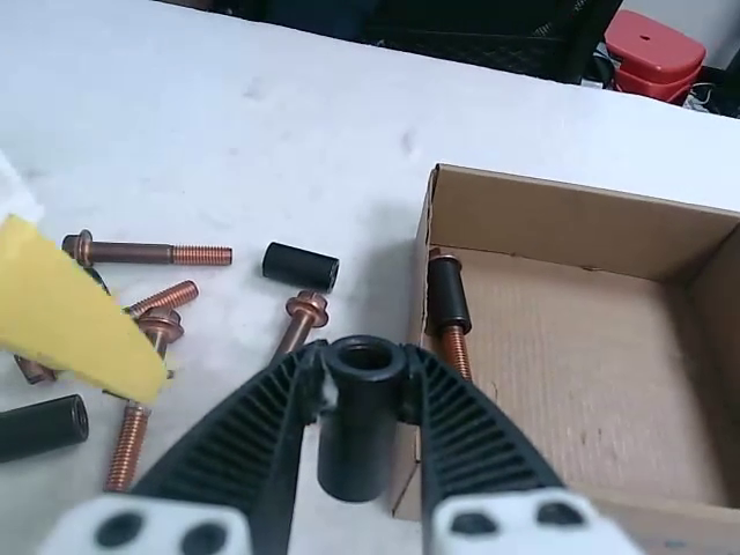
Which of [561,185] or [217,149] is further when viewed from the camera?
[217,149]

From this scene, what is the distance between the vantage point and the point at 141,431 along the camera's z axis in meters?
0.198

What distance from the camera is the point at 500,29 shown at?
646mm

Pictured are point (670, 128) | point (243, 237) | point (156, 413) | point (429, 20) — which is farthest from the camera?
point (429, 20)

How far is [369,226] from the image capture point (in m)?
0.297

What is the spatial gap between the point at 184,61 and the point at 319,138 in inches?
5.06

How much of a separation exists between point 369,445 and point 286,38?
0.381 metres

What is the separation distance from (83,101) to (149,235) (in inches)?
5.39

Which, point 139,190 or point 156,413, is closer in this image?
point 156,413

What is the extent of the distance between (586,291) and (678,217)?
0.182 feet

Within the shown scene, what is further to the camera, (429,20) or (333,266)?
(429,20)

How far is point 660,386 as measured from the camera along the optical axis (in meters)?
0.246

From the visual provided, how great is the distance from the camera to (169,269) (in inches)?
10.06

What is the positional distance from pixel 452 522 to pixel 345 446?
5.4cm

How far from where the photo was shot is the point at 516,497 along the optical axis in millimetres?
79

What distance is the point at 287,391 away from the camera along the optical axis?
0.112 meters

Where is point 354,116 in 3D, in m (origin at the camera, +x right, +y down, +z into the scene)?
(-0.018, -0.113, 0.366)

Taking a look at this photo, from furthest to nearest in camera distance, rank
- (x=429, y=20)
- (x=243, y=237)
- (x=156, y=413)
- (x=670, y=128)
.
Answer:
1. (x=429, y=20)
2. (x=670, y=128)
3. (x=243, y=237)
4. (x=156, y=413)

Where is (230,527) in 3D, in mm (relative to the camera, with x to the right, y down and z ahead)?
(-21, 35, 73)

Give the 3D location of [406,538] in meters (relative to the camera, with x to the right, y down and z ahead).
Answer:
(0.010, 0.096, 0.192)

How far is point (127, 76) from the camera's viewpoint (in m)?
0.363

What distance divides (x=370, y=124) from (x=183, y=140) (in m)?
0.123

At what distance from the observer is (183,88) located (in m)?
0.362
